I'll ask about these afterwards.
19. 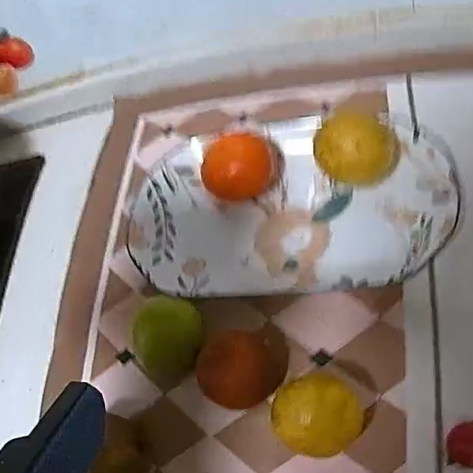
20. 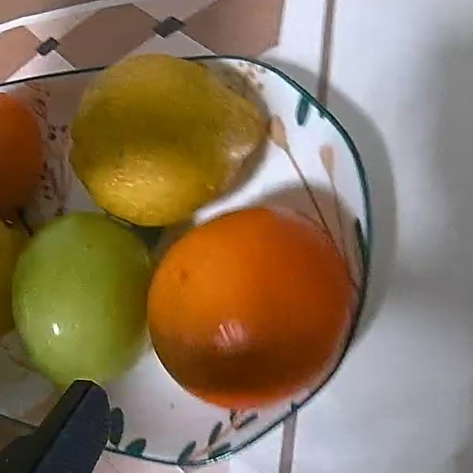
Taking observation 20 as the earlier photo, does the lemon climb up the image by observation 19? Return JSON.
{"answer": "no"}

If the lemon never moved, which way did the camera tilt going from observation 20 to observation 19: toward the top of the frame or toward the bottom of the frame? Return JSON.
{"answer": "toward the top of the frame"}

